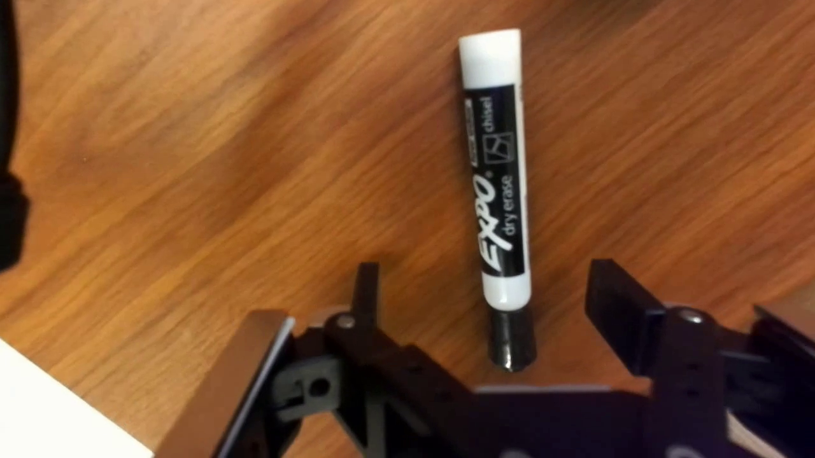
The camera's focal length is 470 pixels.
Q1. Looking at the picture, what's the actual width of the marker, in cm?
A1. 1.6 cm

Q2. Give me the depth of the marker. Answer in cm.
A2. 14.1 cm

